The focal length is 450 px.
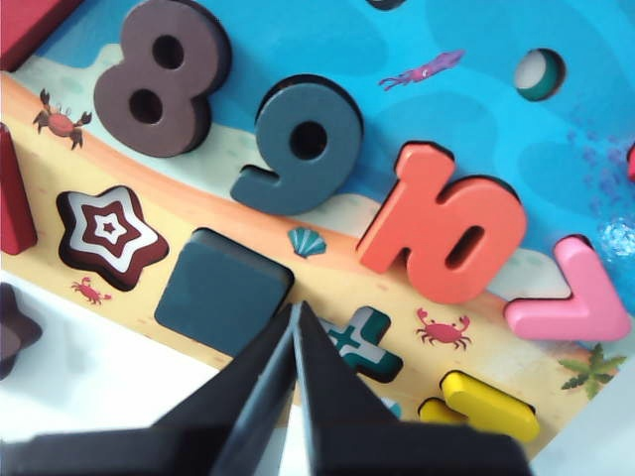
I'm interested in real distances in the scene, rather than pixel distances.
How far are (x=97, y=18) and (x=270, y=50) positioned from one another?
0.153 ft

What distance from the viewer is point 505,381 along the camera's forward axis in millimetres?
156

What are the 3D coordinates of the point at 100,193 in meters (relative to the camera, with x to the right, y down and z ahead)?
(-0.069, -0.013, 0.141)

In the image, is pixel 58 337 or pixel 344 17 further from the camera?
pixel 58 337

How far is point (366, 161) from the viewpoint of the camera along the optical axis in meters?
0.130

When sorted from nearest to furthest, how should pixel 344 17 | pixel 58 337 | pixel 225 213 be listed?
pixel 344 17 → pixel 225 213 → pixel 58 337

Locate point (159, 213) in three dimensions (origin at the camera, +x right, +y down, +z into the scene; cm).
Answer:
(-5.1, -0.7, 14.0)

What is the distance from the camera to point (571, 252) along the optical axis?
0.132m

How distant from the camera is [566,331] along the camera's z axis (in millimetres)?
139

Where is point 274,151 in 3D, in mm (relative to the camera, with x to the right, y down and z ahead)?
(-13, -23, 123)

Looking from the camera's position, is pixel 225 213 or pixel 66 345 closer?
pixel 225 213

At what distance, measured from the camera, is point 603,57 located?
11.7cm

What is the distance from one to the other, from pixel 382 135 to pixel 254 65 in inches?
1.56

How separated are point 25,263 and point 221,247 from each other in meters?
0.070

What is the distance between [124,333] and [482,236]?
0.124 m

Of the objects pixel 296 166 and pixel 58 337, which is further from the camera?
pixel 58 337

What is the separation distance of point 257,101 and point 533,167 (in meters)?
0.080

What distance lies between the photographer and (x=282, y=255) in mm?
143

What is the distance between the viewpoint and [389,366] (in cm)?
16.1

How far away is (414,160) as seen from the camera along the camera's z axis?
4.78 inches

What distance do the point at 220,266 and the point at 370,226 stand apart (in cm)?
4.7

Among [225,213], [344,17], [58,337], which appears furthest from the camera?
[58,337]

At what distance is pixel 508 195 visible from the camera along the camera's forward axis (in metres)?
0.124
